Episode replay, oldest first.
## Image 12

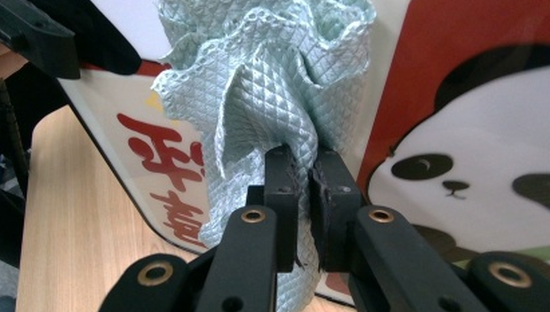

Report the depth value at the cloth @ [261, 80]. 8 cm
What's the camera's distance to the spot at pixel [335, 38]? 7 cm
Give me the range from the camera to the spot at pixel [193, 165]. 15 cm
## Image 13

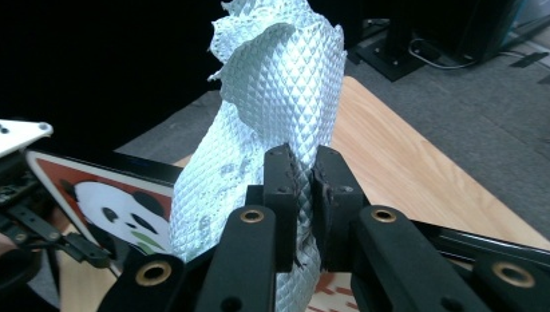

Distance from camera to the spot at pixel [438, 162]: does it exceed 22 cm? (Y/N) Y
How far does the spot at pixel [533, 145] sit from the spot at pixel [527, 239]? 100 cm
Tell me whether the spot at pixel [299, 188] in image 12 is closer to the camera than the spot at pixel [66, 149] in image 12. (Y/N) Y
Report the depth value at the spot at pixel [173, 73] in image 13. 119 cm
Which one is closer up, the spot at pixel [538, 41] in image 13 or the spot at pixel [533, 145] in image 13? the spot at pixel [533, 145] in image 13
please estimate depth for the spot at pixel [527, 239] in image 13 35 cm
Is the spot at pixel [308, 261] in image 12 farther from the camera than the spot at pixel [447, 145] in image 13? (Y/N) N
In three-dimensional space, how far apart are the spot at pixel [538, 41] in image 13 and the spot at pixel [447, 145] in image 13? 77 cm
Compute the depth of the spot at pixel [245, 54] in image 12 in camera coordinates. 8 cm
